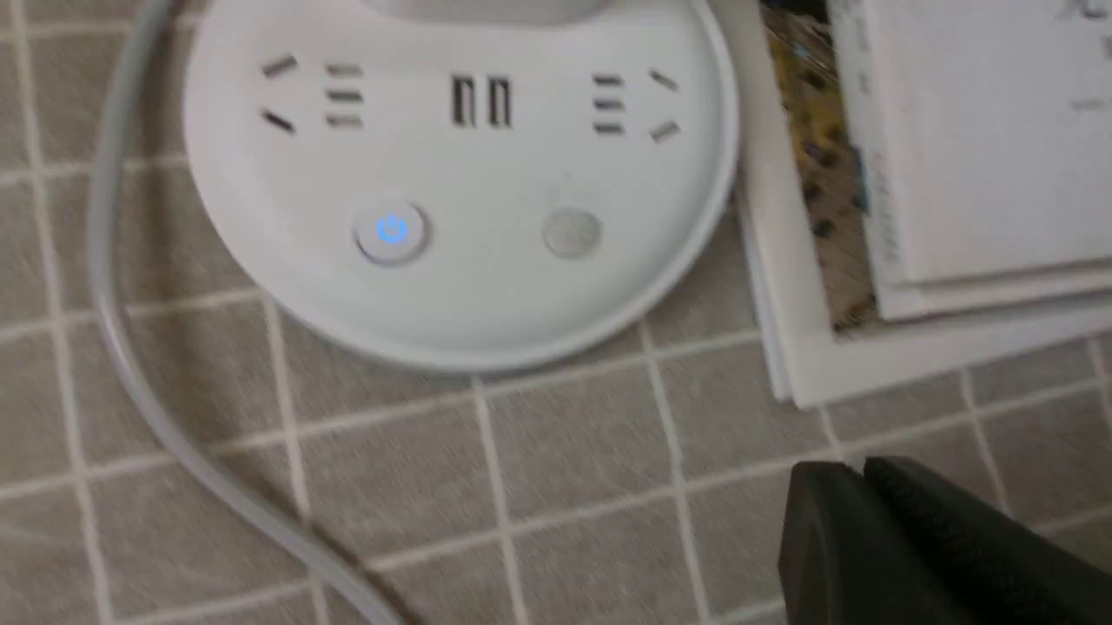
- To pick up the duller round button near (571, 233), how wide is it across?
- 1.4 centimeters
- How far is it from the power button near (391, 232) over to the duller round button near (571, 233)?
- 4.2 centimeters
- Camera distance of the duller round button near (571, 233)?
- 18.8 centimeters
- Give me the range from the camera to the power button near (391, 232).
- 17.8 centimeters
